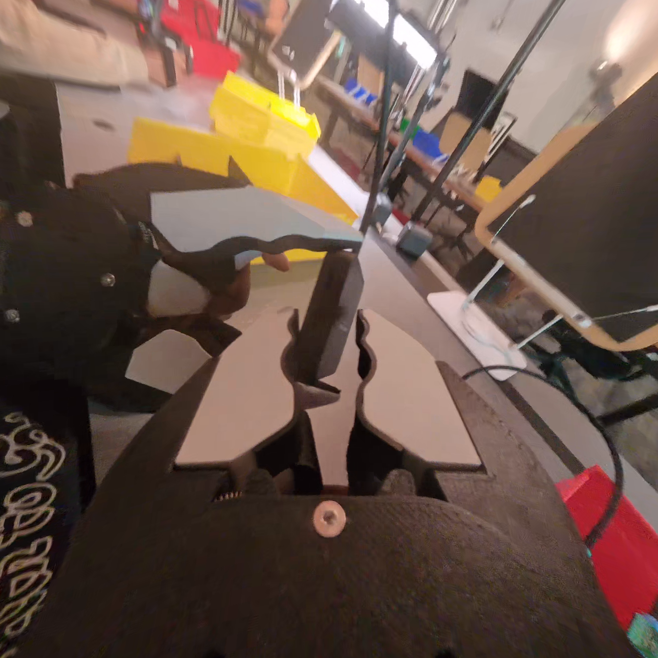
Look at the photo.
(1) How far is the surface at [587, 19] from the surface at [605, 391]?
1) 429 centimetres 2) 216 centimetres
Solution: 1
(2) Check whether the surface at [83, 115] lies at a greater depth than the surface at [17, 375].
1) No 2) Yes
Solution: 2
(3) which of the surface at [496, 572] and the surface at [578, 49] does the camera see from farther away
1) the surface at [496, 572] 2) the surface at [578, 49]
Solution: 2
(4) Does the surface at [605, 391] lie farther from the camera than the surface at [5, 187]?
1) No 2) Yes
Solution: 2
